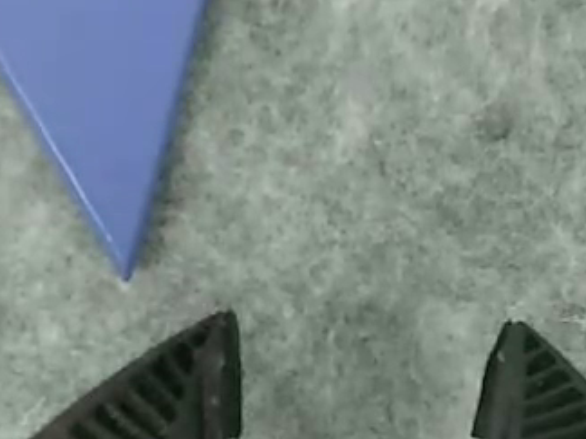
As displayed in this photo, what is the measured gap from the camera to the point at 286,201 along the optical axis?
0.431 ft

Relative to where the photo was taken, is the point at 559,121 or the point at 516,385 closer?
the point at 516,385

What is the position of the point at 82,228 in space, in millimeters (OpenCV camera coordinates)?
(-32, 1, 124)

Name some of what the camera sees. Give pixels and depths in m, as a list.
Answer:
- dark blue triangle (109, 44): 0.114 m

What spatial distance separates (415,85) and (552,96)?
0.082 ft

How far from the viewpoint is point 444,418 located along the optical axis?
13.8cm

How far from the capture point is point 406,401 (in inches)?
5.39

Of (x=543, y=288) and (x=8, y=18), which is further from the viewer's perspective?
(x=543, y=288)

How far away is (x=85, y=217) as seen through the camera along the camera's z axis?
11.5 cm

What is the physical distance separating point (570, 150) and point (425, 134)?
0.027m

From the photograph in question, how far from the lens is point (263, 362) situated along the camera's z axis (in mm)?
131

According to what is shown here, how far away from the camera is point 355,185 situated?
0.134 m

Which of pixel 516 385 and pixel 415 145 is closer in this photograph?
pixel 516 385

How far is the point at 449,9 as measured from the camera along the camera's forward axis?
0.136m

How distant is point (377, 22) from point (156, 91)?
4.0 cm

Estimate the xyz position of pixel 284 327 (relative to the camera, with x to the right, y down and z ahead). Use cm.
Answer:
(-0.1, 1.7, 13.2)

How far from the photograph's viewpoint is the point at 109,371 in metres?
0.126

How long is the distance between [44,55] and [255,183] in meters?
0.038
